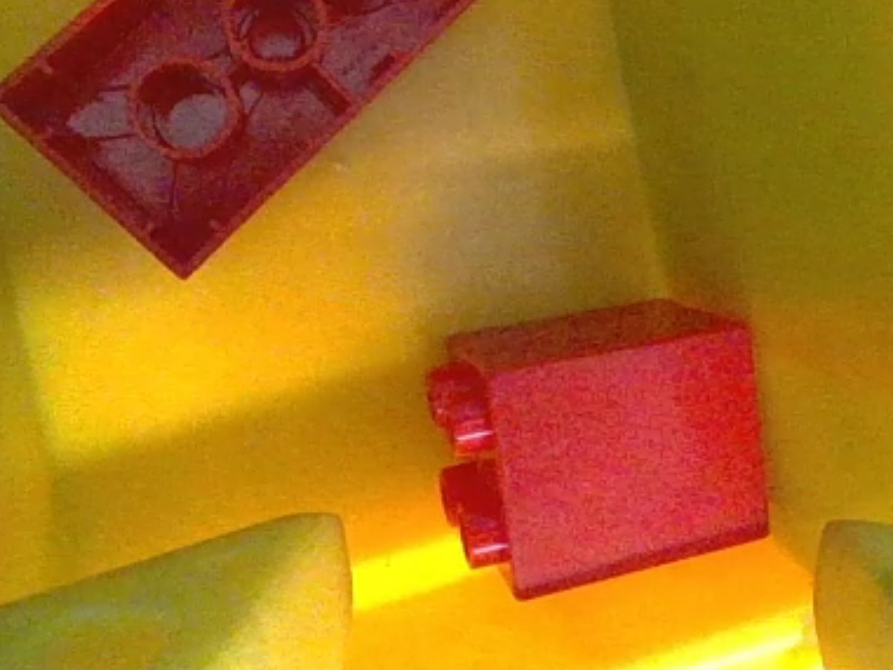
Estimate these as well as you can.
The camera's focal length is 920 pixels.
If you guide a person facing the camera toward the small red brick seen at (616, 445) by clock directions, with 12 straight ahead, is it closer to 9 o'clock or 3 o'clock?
9 o'clock.
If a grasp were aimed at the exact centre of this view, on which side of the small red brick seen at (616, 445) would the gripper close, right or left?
Left.
